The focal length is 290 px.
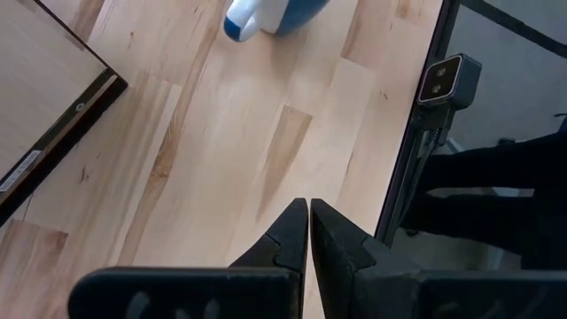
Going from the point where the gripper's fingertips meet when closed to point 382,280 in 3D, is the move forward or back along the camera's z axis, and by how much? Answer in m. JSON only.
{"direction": "back", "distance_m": 0.061}

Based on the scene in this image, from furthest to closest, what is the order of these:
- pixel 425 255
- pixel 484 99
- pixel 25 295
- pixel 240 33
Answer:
pixel 484 99, pixel 425 255, pixel 25 295, pixel 240 33

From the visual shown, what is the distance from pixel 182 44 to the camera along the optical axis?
265mm

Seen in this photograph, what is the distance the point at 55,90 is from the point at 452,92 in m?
0.325

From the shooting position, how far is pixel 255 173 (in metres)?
0.276

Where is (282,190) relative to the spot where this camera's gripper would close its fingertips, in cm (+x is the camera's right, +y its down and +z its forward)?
(-1.3, 0.9, 17.1)

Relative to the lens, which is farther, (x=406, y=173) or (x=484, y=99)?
(x=484, y=99)

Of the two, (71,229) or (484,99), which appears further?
(484,99)

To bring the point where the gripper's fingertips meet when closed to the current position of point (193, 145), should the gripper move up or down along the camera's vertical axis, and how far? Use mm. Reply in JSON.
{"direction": "up", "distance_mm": 34}

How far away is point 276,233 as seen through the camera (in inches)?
2.92

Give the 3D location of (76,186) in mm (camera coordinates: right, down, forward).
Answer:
(-179, 21, 243)

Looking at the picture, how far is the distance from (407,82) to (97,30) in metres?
0.306

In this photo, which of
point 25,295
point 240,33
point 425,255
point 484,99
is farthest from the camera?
point 484,99

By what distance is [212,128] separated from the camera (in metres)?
0.269

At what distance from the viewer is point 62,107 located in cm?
20.3

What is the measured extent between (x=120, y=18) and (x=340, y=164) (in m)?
0.246

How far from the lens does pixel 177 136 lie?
0.860ft

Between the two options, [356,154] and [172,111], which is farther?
[356,154]

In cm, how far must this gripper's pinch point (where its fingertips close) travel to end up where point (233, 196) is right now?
17.2

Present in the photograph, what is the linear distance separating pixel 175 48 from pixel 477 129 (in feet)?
4.893

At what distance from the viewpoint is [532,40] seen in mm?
1452

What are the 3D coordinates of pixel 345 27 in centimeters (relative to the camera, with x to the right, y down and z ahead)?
(6.2, -14.1, 29.9)

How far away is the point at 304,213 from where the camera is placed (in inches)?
3.51

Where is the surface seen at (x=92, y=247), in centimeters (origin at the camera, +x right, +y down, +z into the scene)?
(-16.6, 7.4, 24.5)

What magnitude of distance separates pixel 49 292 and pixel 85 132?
0.137 metres

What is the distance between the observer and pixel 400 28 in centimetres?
31.3
